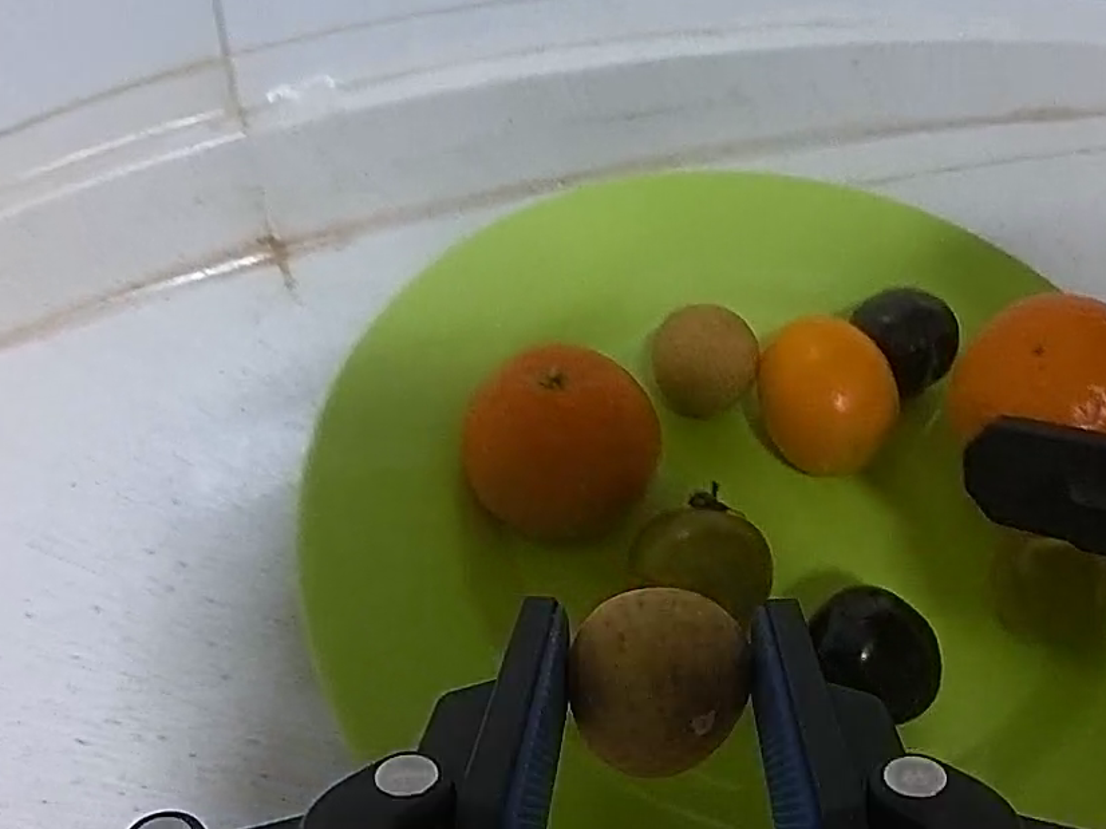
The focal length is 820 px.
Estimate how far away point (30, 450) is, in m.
0.179
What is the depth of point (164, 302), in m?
0.218
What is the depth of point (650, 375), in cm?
20.7
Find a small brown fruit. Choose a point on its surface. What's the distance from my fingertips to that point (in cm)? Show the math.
Where the fingertips would meet: at (656, 625), depth ≈ 13.1 cm
Small brown fruit: at (702, 347), depth ≈ 18.7 cm
Forward = object depth - fingertip depth = 18.7 - 13.1 = 5.6 cm
Right of the fingertips ≈ 1.0 cm
Down from the fingertips ≈ -4.9 cm
Distance = sqrt(forward^2 + right^2 + down^2) = sqrt(5.6^2 + 1.0^2 + (-4.9)^2) = 7.5 cm
